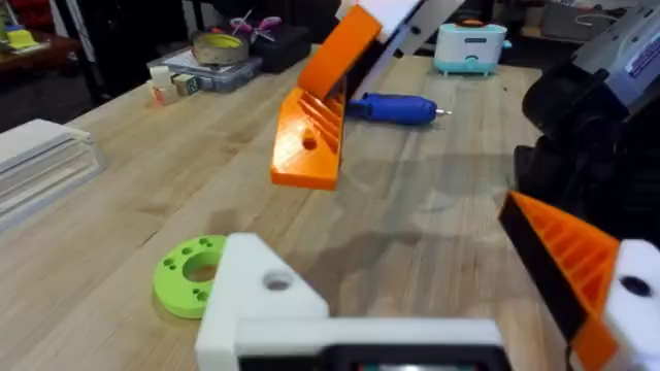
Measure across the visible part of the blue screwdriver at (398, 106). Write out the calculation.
Physical size: about 4.6 cm
Endpoints: (397, 123), (399, 94)
Size in pixels = sqrt((399 - 397)^2 + (123 - 94)^2) = 29 px
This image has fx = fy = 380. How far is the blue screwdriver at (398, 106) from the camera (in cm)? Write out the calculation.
Distance from the camera = focal length * physical size / size in pixels = 380 * 4.6 / 29 = 60.3 cm
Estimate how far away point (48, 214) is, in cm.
43.8
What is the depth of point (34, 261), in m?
0.381
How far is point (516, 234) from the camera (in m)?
0.163
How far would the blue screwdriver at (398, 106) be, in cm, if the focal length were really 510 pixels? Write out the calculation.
Distance from the camera = focal length * physical size / size in pixels = 510 * 4.6 / 29 = 80.9 cm
